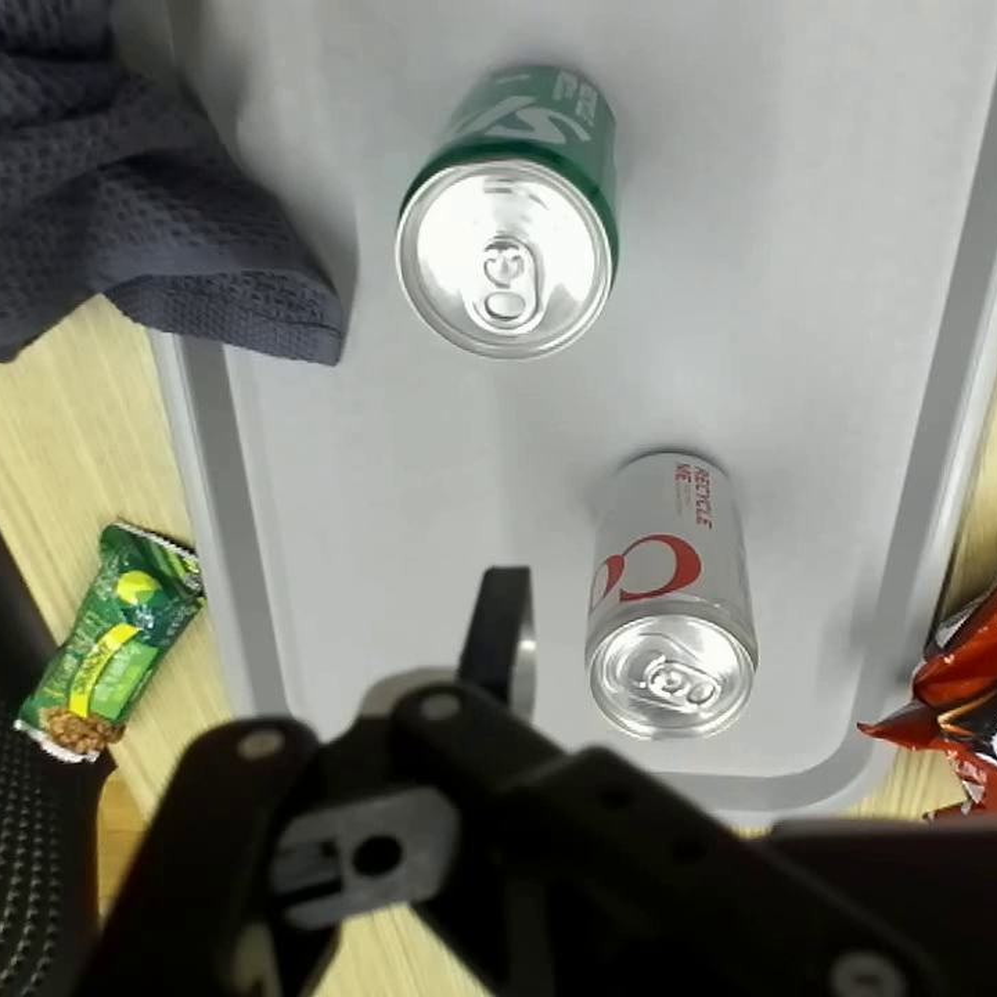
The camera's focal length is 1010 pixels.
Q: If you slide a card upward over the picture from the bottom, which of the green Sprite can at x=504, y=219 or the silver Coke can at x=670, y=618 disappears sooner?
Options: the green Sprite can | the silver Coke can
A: the silver Coke can
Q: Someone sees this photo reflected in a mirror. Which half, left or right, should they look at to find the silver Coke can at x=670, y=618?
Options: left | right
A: left
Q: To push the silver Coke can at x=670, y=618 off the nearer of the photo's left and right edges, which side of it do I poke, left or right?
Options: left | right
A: left
